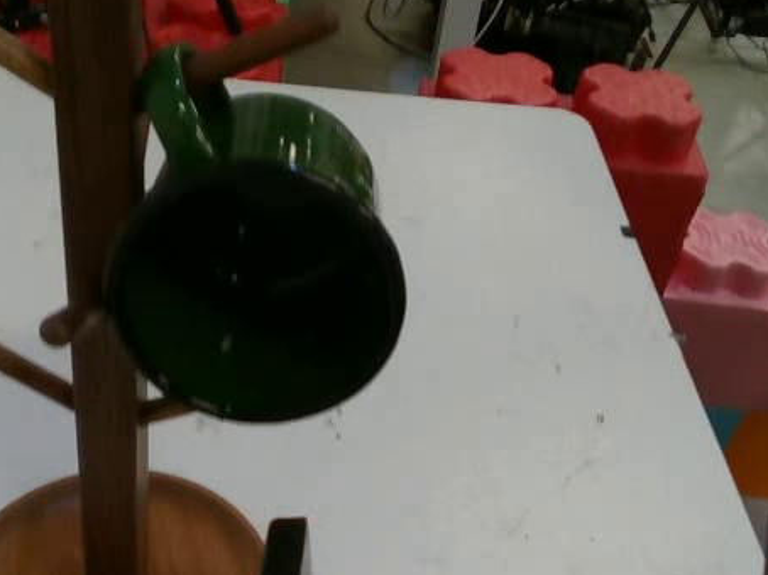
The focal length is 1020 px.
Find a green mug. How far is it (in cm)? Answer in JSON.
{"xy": [256, 288], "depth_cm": 38.4}
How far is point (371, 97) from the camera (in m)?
0.920
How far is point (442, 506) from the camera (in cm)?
56.4
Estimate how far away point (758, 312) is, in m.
1.169
